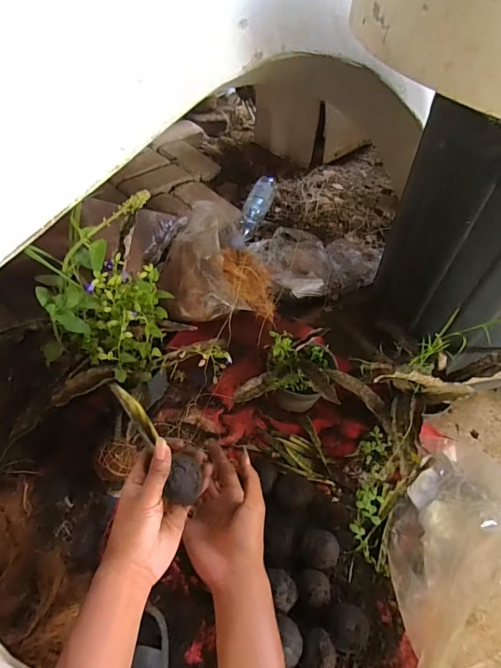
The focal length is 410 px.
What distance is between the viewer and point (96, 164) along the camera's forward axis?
603 millimetres

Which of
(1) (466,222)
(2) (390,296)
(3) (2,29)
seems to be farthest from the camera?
(2) (390,296)

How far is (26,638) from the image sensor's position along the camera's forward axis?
488 millimetres

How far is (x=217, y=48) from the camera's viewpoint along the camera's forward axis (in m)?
0.670

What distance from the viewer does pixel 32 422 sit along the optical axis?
2.518 feet

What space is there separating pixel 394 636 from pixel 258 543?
0.382 m

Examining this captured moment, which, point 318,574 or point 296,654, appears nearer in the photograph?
point 296,654

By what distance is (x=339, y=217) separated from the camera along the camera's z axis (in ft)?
4.104

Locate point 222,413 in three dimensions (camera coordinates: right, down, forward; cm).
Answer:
(-5.6, 15.8, 80.8)

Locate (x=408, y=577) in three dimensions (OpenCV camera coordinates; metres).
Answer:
(0.248, 0.382, 0.638)

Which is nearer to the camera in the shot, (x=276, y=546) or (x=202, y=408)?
(x=276, y=546)

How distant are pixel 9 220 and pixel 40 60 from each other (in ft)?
0.685

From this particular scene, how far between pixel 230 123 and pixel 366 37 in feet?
3.451

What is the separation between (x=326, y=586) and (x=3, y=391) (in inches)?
28.06

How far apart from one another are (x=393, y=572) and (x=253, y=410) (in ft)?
1.182

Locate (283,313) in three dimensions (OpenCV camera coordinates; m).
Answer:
(0.080, -0.050, 1.004)

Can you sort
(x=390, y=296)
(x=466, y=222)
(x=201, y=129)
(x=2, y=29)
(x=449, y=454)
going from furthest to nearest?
1. (x=201, y=129)
2. (x=390, y=296)
3. (x=449, y=454)
4. (x=466, y=222)
5. (x=2, y=29)

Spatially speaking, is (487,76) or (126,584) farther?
(487,76)

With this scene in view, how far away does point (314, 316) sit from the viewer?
1.018 metres

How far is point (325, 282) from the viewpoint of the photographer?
0.995 m

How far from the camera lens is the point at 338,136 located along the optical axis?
138.5cm

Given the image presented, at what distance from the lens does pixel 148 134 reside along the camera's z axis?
0.637 meters

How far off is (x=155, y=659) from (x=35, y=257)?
567 mm
